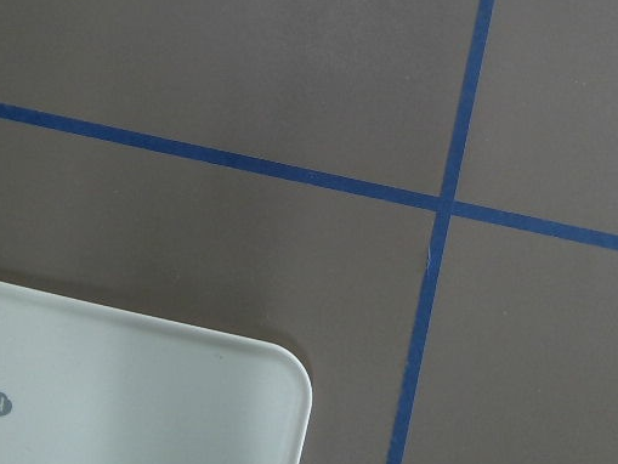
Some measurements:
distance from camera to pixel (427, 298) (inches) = 15.1
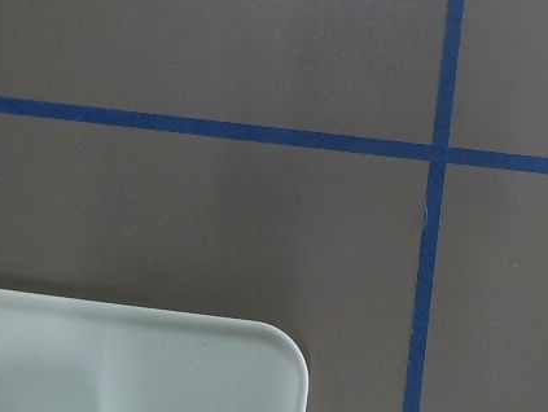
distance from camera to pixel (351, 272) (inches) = 14.2
